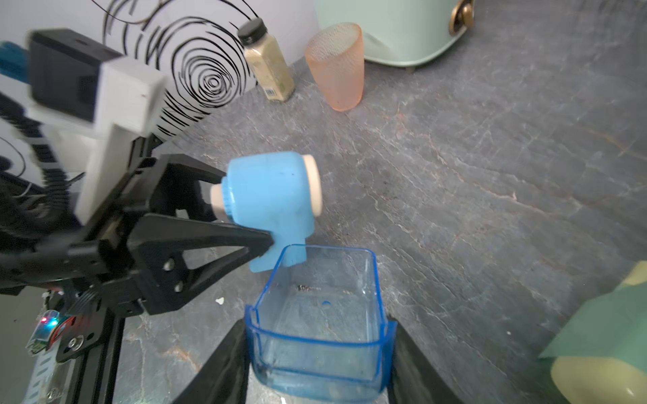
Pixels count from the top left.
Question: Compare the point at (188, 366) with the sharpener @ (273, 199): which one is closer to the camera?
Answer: the sharpener @ (273, 199)

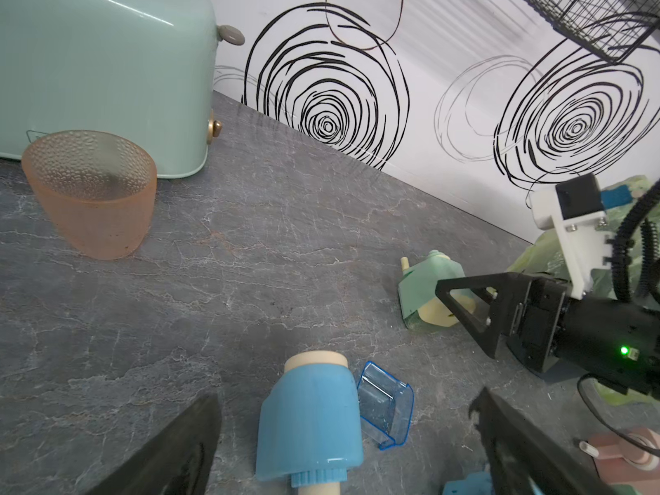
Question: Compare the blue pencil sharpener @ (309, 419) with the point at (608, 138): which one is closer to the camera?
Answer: the blue pencil sharpener @ (309, 419)

